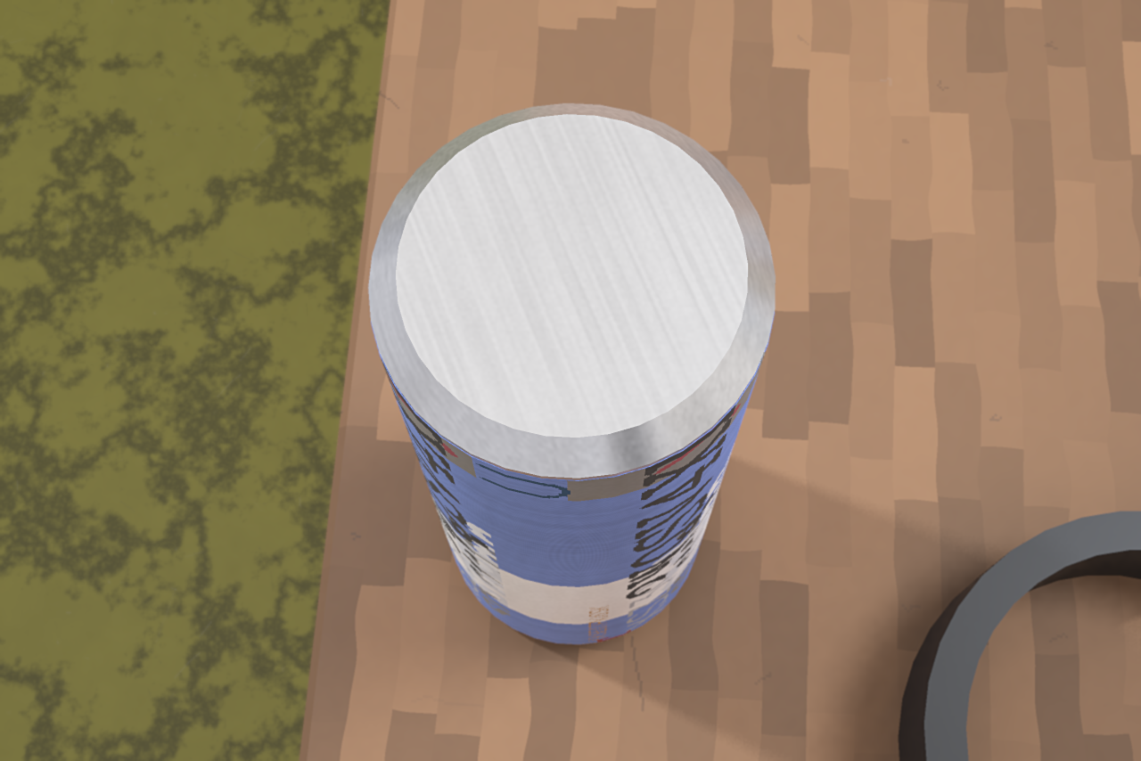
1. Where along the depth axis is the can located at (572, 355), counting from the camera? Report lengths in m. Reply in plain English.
From the lens, the can located at (572, 355) is about 0.182 meters away.
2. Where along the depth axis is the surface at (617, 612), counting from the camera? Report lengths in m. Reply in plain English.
From the lens, the surface at (617, 612) is about 0.272 meters away.
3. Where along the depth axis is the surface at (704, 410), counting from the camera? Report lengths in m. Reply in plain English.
From the lens, the surface at (704, 410) is about 0.182 meters away.
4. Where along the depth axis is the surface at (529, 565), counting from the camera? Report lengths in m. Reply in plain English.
From the lens, the surface at (529, 565) is about 0.233 meters away.
